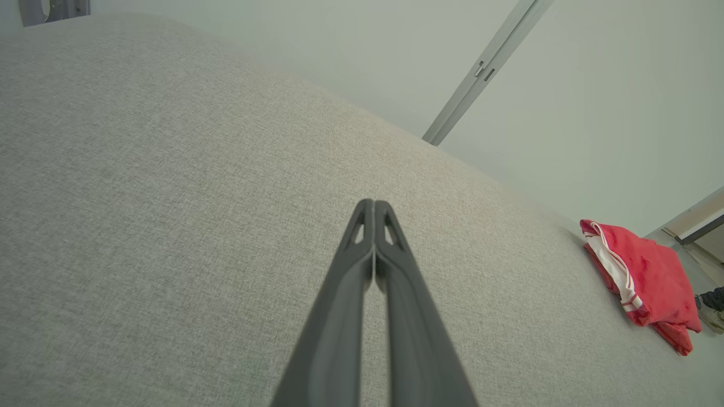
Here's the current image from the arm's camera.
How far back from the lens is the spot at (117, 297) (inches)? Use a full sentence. Measured from the camera, the spot at (117, 297) is 5.7 inches away.
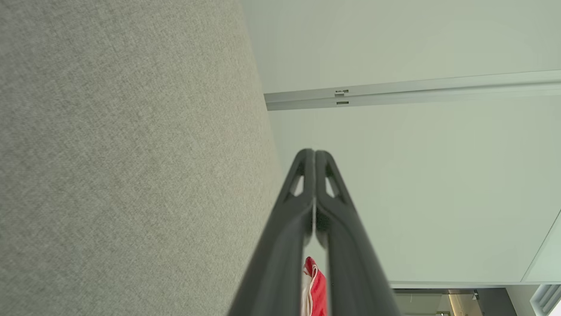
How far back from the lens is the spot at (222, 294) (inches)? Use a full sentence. Measured from the camera, the spot at (222, 294) is 11.4 inches away.
